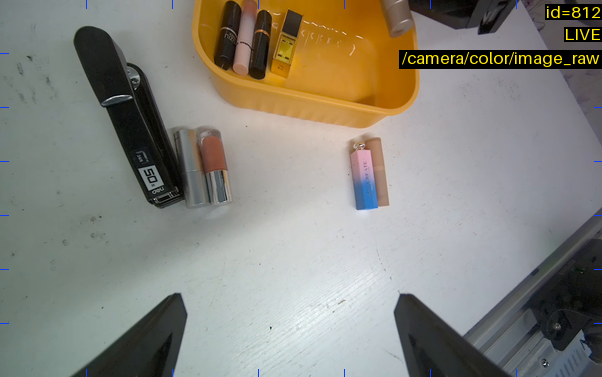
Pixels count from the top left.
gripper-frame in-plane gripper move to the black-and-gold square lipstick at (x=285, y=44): 14 mm to the left, then 115 mm up.
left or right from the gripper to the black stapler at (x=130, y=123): Left.
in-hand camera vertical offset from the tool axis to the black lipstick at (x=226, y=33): 124 mm up.
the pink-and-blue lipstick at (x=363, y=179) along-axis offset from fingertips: 171 mm.
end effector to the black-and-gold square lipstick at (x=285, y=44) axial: 238 mm.
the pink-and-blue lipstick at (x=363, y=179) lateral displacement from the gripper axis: 82 mm to the right.
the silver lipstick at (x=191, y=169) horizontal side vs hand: Left.
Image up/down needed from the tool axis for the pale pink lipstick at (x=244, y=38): Up.
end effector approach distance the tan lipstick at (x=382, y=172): 181 mm.
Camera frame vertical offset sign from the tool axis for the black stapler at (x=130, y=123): Up.
